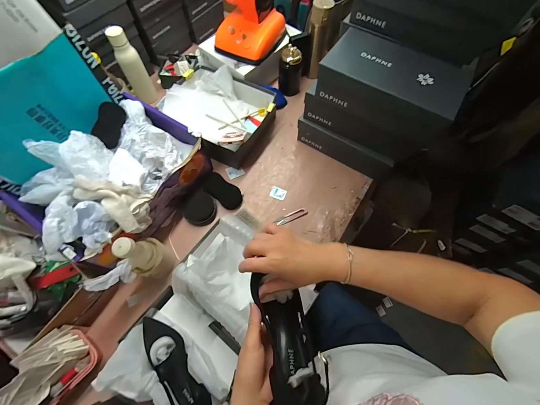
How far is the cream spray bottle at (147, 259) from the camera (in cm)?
58.4
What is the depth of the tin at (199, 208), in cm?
71.3
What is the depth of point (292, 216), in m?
0.710
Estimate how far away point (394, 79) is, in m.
0.529
